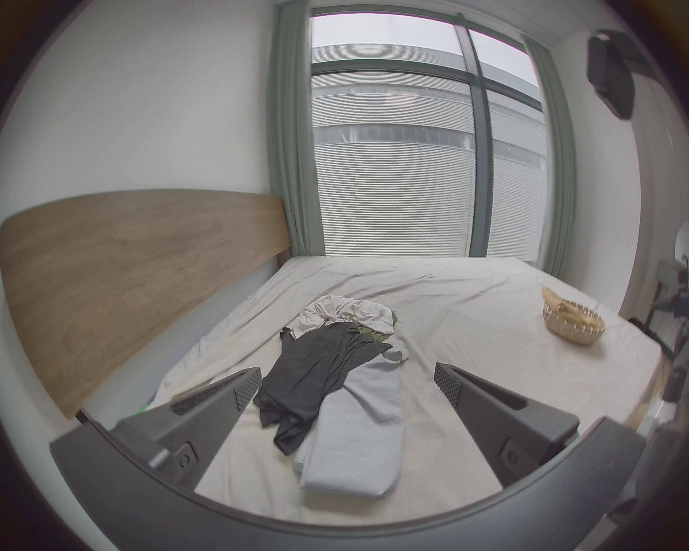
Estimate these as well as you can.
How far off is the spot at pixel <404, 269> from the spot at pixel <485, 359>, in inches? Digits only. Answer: 30
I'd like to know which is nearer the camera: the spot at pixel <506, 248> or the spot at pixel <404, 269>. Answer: spot at pixel <404, 269>
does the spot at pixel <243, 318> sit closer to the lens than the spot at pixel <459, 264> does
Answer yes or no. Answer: yes
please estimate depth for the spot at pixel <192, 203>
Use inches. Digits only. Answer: 20
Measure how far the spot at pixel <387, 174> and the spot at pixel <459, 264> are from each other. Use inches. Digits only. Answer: 34
